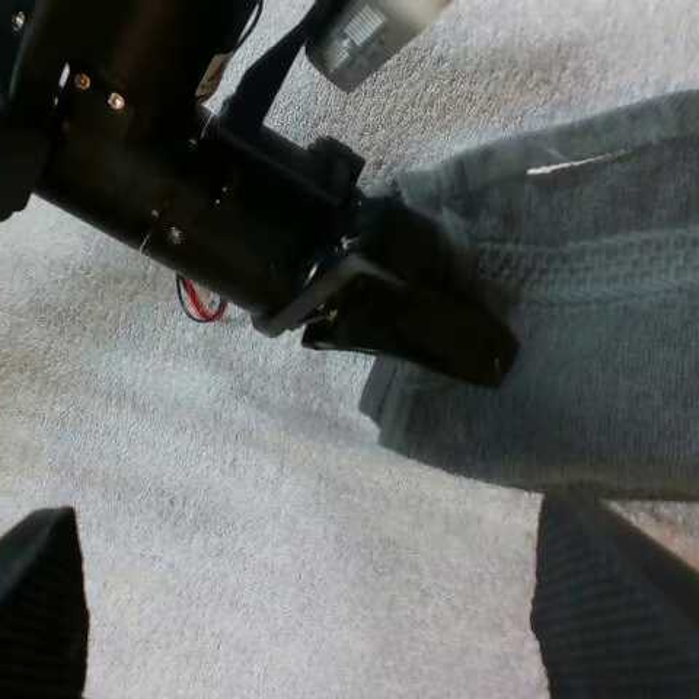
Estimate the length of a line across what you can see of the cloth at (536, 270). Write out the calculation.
Actual size ~ 15.4 cm
Edges: (536, 133), (536, 488)
Size in pixels = 488 - 133 = 355 px
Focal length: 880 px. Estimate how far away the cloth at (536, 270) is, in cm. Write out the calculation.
Distance = focal length * actual size / size in pixels = 880 * 15.4 / 355 = 38.2 cm
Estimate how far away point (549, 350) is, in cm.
35.7
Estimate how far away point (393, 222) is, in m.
0.286
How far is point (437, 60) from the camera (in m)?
0.424
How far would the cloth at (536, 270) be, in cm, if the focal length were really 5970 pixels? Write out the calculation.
Distance = focal length * actual size / size in pixels = 5970 * 15.4 / 355 = 259.0 cm
